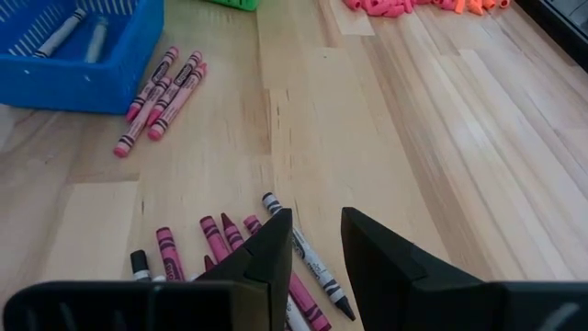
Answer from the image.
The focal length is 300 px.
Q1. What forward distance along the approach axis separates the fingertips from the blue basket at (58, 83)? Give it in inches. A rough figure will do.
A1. 4 in

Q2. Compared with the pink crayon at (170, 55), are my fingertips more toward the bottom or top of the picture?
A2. Bottom

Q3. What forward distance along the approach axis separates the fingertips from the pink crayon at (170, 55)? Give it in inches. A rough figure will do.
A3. 7 in

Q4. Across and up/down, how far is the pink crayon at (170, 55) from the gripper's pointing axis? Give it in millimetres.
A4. Left 121 mm / up 56 mm

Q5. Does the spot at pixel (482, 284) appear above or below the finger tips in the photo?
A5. Below

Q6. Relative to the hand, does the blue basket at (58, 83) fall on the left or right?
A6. Left

